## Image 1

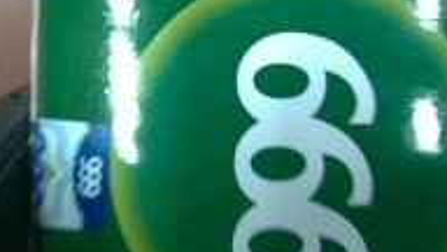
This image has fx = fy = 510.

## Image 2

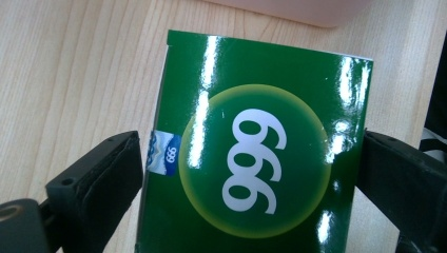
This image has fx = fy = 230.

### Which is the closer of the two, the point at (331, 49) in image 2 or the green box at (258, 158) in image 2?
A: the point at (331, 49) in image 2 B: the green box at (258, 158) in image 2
B

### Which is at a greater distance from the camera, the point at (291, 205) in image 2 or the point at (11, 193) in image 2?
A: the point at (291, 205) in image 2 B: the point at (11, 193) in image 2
B

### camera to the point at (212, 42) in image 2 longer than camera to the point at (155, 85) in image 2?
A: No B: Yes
A

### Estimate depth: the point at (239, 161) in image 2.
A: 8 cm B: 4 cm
A

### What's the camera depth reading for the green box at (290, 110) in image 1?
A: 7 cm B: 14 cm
A

